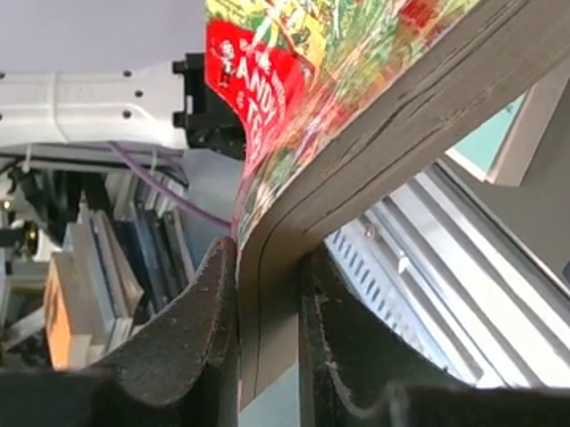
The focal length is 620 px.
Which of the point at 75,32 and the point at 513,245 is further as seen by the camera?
the point at 75,32

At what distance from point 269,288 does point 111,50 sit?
0.746 metres

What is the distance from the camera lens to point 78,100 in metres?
0.497

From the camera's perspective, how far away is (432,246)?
0.471 m

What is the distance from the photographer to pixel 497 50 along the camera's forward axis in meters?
0.087

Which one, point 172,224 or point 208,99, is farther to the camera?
point 172,224

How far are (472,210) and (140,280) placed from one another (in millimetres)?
516

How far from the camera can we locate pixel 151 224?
2.964 ft

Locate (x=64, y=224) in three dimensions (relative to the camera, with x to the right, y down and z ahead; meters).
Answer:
(-0.386, 0.018, 1.094)

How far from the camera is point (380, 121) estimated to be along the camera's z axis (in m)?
0.096

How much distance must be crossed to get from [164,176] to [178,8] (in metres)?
0.248

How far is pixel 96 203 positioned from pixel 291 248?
0.993 m

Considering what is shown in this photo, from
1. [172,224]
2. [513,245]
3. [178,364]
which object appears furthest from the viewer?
[172,224]

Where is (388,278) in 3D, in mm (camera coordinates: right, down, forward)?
(84, 52, 513)

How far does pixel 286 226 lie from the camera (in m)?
0.114

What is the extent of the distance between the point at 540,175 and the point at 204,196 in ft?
1.739

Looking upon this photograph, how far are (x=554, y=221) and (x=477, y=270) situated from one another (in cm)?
7.1

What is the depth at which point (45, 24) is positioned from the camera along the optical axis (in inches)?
29.27

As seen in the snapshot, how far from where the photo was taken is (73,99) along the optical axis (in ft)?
1.629

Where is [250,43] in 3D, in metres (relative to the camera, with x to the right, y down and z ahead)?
(-0.010, -0.050, 0.181)

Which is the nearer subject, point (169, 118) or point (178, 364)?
point (178, 364)

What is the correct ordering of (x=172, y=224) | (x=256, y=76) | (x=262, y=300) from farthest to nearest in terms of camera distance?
(x=172, y=224)
(x=256, y=76)
(x=262, y=300)

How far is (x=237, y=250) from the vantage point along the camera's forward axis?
12.1cm
